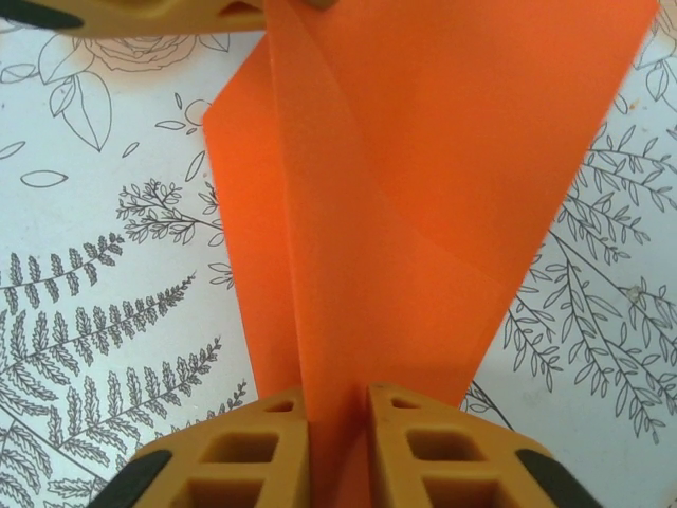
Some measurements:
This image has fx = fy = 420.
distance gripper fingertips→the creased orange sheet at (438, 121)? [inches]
Distance from the fingertips to the creased orange sheet at (438, 121): 3.0 inches.
